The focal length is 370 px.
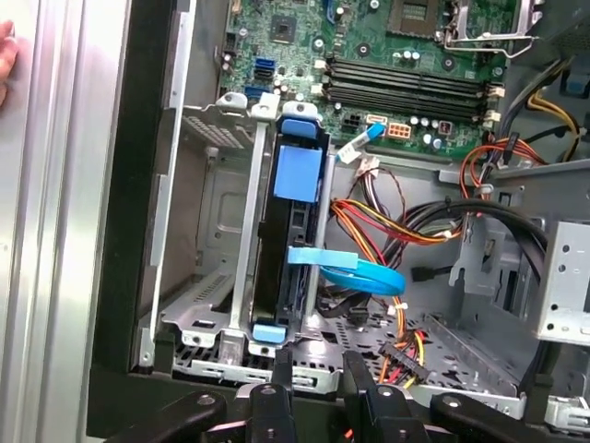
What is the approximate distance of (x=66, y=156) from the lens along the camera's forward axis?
34.1 centimetres

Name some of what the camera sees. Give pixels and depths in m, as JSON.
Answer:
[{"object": "disk", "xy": [269, 240], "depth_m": 0.189}]

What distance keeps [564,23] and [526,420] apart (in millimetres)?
267

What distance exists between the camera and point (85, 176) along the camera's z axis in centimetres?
34.2

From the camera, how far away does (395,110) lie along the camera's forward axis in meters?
0.312

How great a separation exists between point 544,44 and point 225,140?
263 mm

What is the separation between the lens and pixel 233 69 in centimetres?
31.6

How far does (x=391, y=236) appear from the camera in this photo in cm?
28.5

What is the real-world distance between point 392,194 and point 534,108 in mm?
130

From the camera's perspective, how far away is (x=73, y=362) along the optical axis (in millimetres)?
354

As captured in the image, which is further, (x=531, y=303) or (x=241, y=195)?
(x=241, y=195)

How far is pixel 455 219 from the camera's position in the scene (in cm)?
31.1

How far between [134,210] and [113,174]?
0.019 metres

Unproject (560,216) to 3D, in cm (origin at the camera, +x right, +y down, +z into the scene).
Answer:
(16.5, -0.6, 22.3)

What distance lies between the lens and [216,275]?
0.319m

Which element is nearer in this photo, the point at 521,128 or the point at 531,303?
the point at 531,303

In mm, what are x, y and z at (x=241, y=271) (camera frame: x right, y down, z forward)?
(-27, 23, 189)
